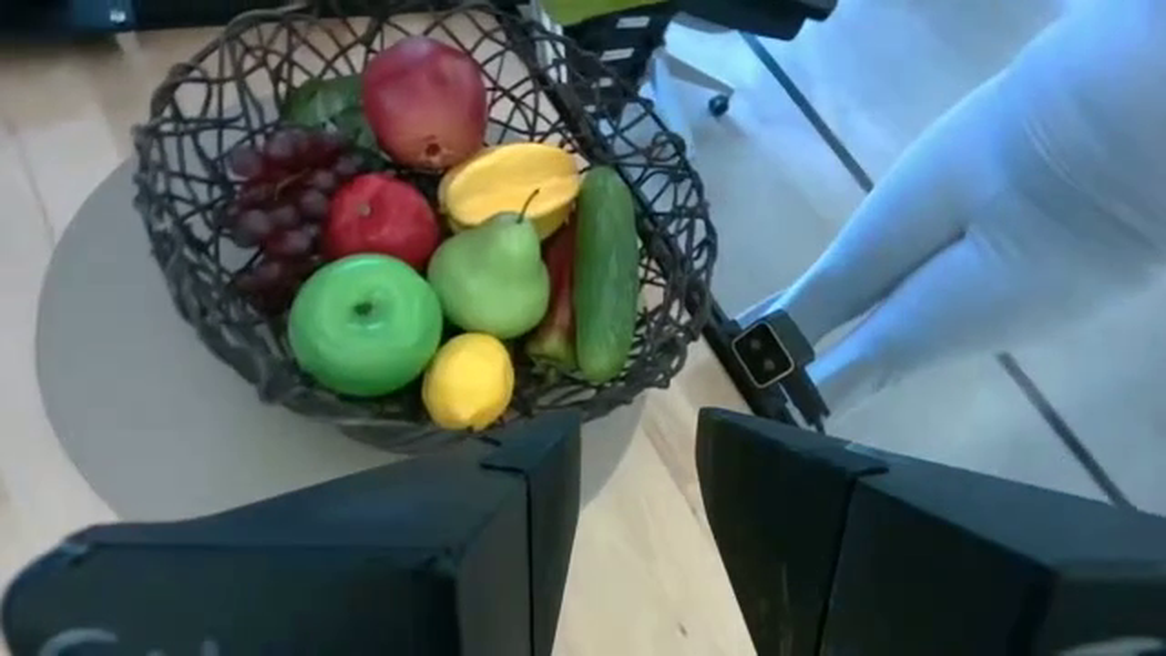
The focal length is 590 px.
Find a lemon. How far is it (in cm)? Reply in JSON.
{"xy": [467, 389], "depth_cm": 32.4}
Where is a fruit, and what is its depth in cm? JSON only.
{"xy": [367, 310], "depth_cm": 30.5}
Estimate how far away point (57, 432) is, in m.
0.302
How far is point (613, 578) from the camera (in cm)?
36.4
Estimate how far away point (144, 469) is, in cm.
30.7
